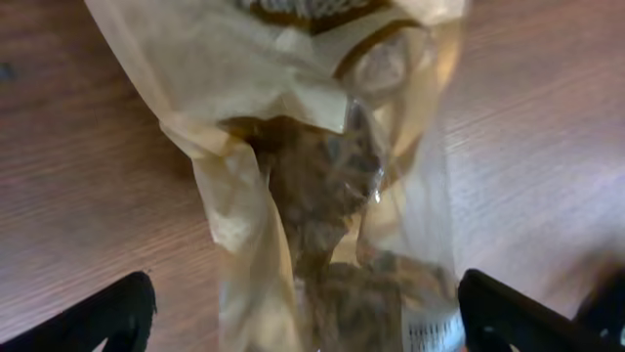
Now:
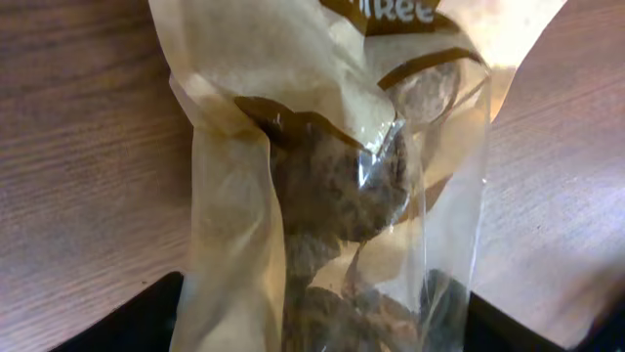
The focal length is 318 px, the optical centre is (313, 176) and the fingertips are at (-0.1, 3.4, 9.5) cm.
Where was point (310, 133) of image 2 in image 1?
[287, 134]
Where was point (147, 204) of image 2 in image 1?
[151, 201]
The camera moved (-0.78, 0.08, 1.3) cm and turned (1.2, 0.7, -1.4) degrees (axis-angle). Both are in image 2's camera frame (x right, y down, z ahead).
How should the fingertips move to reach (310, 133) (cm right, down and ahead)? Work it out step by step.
Same point in image 1: (287, 134)
Lens distortion: small
Corrected for the turn = (287, 134) rotated by (-1.2, -0.7, 1.4) degrees = (284, 140)
Shift in x = 284 - 310 = -26 px
Pixels from centre = 284 - 313 = -29 px
Depth = (focal length * move right - pixels from centre * move ahead) / shift = (318 * (-0.78) - (-29) * 1.3) / (-26) = (-248.04 - (-37.7)) / (-26) = -210.34 / (-26) = 8.1 cm
Right of the camera = (x - centre x) * depth / focal length = (310 - 313) * 8.1 / 318 = -0.1 cm
Down from the camera = (y - centre y) * depth / focal length = (133 - 176) * 8.1 / 318 = -1.1 cm
From the fingertips = (right, down, depth) - fingertips = (-0.1, -1.1, 8.1) - (-0.1, 3.4, 9.5) = (0.0, -4.5, -1.4) cm
Between the fingers? no
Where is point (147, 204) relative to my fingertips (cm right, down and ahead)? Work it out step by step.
Same point in image 1: (151, 201)
Lens distortion: small
Corrected for the turn = (151, 201) rotated by (-1.2, -0.7, 1.4) degrees = (145, 204)
Shift in x = 145 - 147 = -2 px, too small to triangulate
Estimated depth: about 11.3 cm
Right of the camera = (x - centre x) * depth / focal length = (147 - 313) * 11.3 / 318 = -5.9 cm
Down from the camera = (y - centre y) * depth / focal length = (204 - 176) * 11.3 / 318 = 1.0 cm
From the fingertips = (right, down, depth) - fingertips = (-5.9, 1.0, 11.3) - (-0.1, 3.4, 9.5) = (-5.8, -2.4, 1.8) cm
Between the fingers? no
